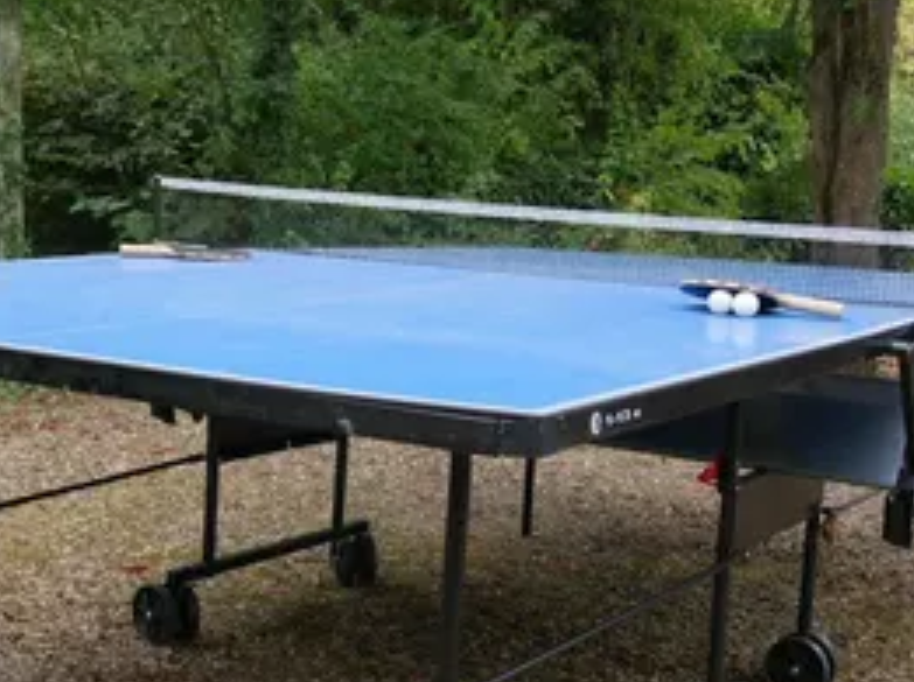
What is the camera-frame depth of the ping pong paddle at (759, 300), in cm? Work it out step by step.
Edges: (679, 290), (844, 309)
Real span across the view ≈ 39.1 cm
Span in pixels = sqrt((844 - 679)^2 + (309 - 290)^2) = 166 px
Focal length ≈ 1610 px
Depth = focal length * real span / span in pixels = 1610 * 39.1 / 166 = 379.2 cm
